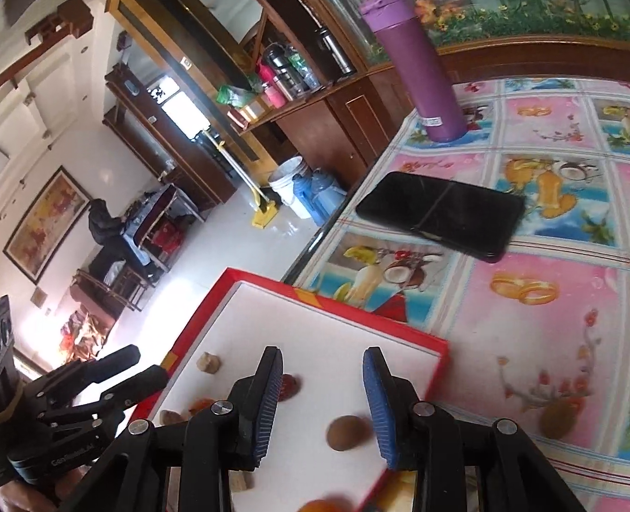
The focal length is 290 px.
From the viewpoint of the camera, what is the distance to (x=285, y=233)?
2.065 m

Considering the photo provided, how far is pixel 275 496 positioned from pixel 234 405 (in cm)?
14.6

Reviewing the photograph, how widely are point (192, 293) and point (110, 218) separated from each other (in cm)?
180.0

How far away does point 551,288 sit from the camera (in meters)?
0.148

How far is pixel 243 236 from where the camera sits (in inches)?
98.56

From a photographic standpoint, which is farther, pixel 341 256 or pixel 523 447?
pixel 341 256

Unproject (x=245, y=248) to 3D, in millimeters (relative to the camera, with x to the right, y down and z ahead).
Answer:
(-577, -64, 2308)

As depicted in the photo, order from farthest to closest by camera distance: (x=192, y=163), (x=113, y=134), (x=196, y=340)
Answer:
1. (x=113, y=134)
2. (x=192, y=163)
3. (x=196, y=340)

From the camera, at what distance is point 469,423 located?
6.7 centimetres

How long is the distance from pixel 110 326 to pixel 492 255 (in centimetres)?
458.5

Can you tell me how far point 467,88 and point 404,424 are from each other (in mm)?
525

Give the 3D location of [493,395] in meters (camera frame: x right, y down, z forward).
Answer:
(0.109, 0.082, 0.132)

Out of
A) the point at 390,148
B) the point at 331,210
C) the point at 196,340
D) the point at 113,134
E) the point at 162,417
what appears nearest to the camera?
the point at 162,417

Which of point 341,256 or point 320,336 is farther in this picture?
point 341,256

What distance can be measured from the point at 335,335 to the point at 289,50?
1707mm

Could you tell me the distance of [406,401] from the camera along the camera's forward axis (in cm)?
8.0

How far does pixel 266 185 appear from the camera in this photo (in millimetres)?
2355

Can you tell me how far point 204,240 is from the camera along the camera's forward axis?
3.124 m

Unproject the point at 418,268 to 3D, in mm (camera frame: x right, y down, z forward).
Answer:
(89, 10, 234)

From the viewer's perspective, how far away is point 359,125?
1.329 m

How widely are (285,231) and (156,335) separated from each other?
1.580m

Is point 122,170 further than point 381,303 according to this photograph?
Yes

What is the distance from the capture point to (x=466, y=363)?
0.157 m
